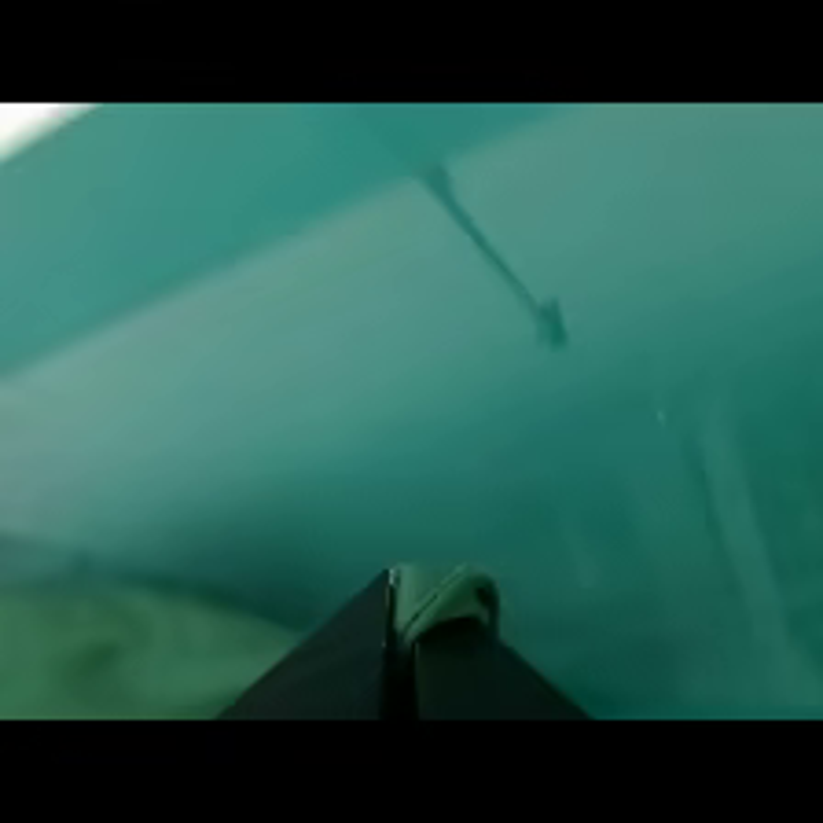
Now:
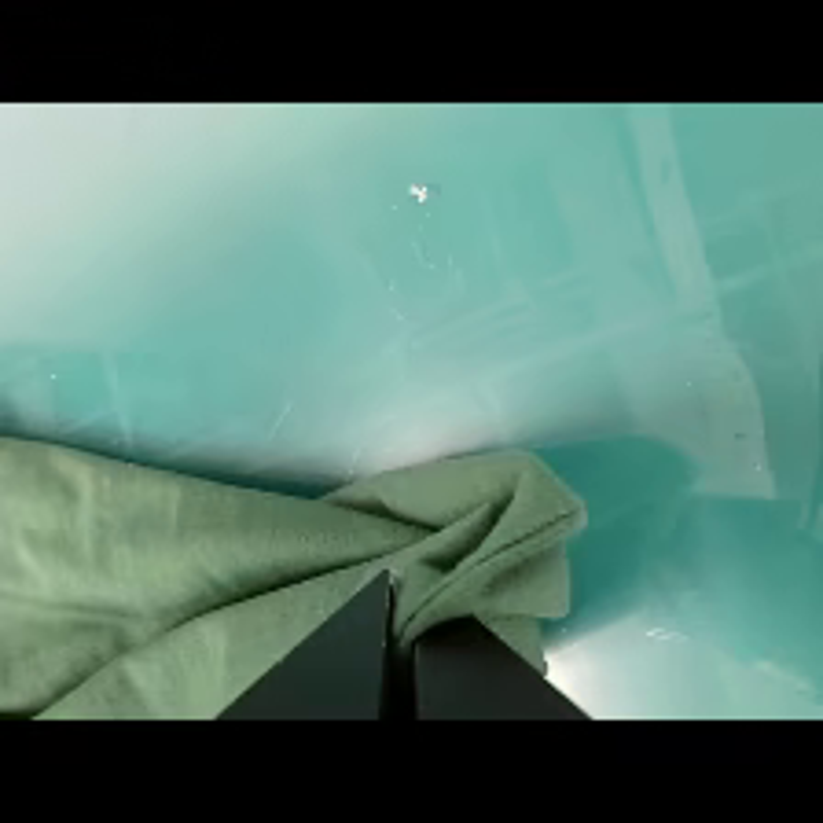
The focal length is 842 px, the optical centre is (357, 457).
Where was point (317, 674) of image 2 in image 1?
on the gripper
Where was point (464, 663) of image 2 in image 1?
on the gripper
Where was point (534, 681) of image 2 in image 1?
on the gripper
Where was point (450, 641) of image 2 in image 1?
on the gripper
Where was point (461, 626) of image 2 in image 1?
on the gripper
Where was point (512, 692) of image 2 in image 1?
on the gripper
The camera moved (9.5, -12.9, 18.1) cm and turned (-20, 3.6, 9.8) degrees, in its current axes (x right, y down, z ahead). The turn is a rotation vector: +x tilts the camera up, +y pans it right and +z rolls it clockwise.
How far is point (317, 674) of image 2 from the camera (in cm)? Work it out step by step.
In image 1: it moves with the camera, so can't triangulate
Depth ~ 14.1 cm
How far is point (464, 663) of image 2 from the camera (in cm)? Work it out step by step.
In image 1: it moves with the camera, so can't triangulate
Depth ~ 14.5 cm
